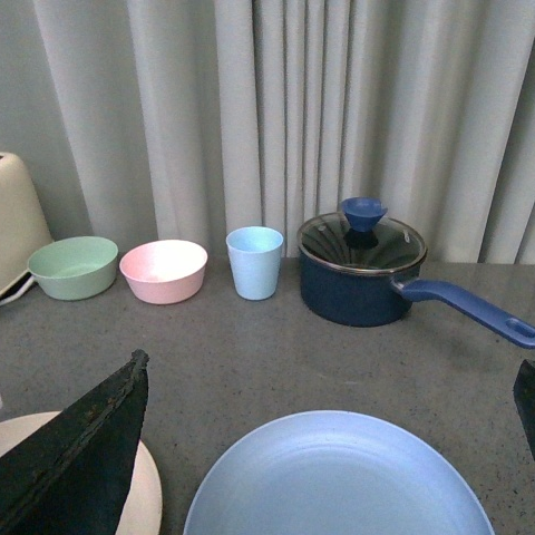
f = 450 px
* **Euclidean the deep pink bowl @ (163, 270)–the green bowl @ (64, 259):** 5.9 inches.
* **true width of the deep pink bowl @ (163, 270):** 4.3 inches.
* **the green bowl @ (64, 259) width:** 4.5 inches.
